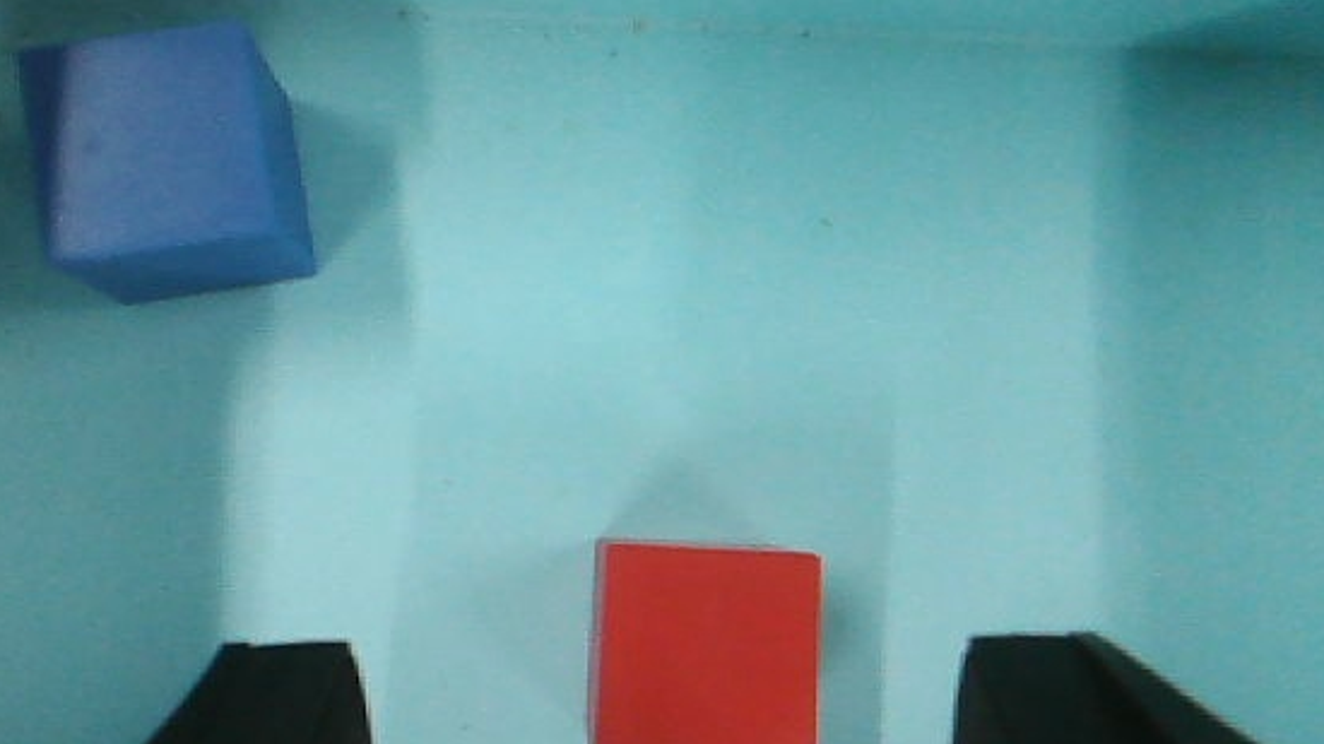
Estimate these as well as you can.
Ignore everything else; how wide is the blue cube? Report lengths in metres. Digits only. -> 0.043
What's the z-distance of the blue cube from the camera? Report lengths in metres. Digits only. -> 0.194
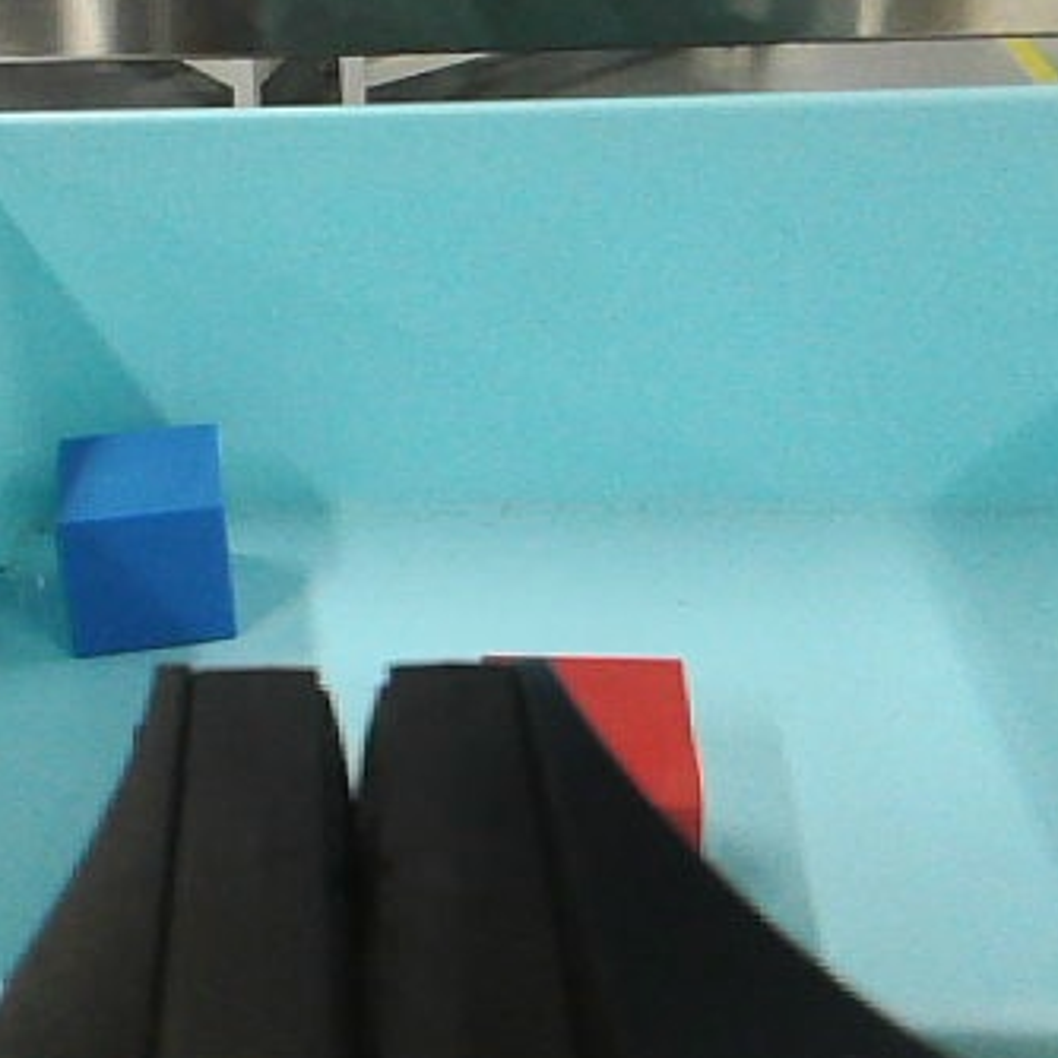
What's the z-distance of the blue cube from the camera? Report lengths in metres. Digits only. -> 0.317
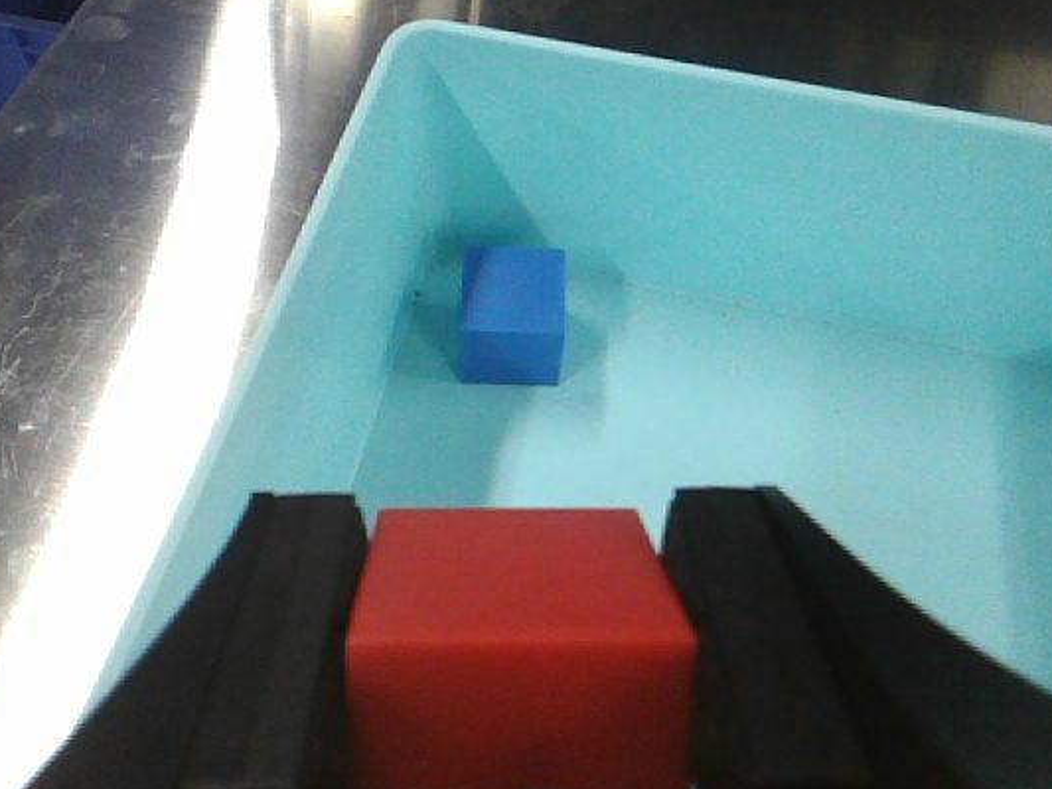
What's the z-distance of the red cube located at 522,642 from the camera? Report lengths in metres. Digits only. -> 0.091
